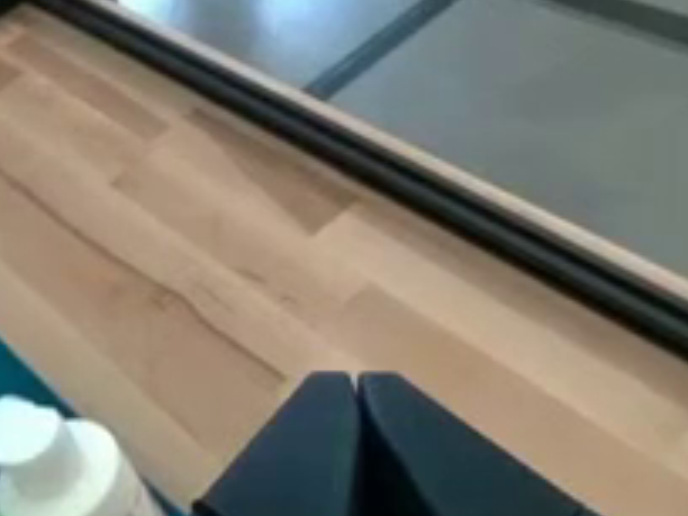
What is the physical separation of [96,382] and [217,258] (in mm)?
106

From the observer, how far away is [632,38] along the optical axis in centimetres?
206.0

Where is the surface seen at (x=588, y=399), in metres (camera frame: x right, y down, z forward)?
(0.115, 0.067, 0.529)

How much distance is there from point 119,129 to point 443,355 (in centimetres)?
32.8

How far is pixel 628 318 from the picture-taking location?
0.548 metres

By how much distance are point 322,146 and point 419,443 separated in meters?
0.614

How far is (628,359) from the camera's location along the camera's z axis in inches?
21.27

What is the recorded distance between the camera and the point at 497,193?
2.053 feet

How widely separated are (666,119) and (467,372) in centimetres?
144.5

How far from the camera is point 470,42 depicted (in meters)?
2.174

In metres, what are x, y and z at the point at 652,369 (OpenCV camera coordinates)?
(0.146, 0.053, 0.533)

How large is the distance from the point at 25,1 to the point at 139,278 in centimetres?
40.2

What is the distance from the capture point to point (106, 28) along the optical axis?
87.2 cm

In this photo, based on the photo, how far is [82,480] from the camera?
1.262 ft

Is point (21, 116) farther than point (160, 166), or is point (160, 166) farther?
point (21, 116)

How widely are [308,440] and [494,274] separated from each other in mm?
516

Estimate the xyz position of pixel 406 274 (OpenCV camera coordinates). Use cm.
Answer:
(3.3, 0.9, 61.2)

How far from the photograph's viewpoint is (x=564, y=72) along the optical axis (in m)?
2.036

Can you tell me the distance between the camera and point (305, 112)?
2.363 ft
